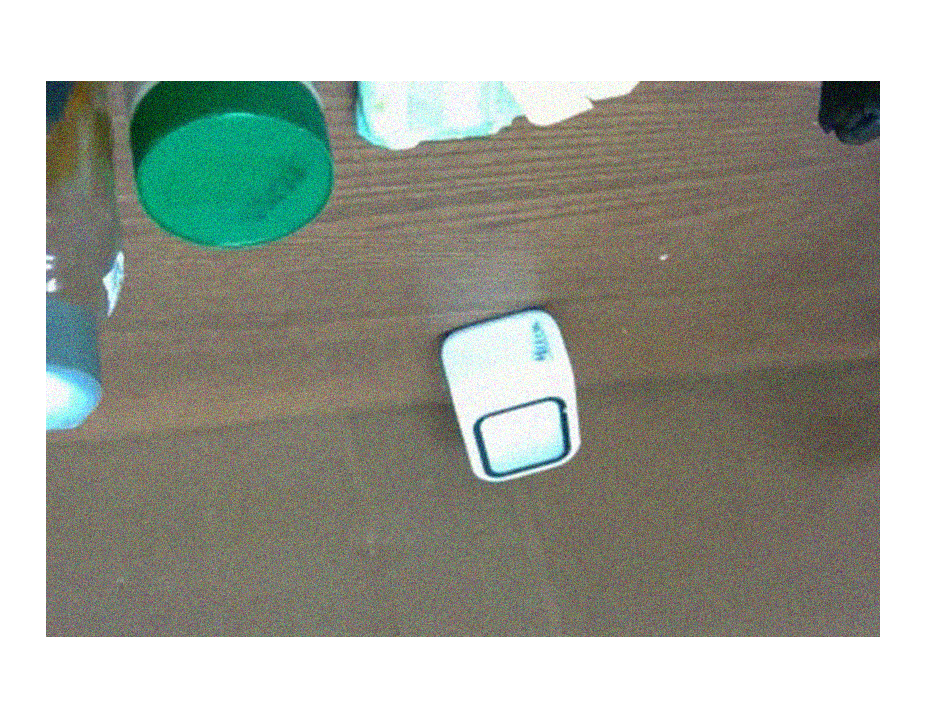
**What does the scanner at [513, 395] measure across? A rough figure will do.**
Just about 9 centimeters.

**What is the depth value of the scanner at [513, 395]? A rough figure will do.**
Its depth is about 54 centimeters.

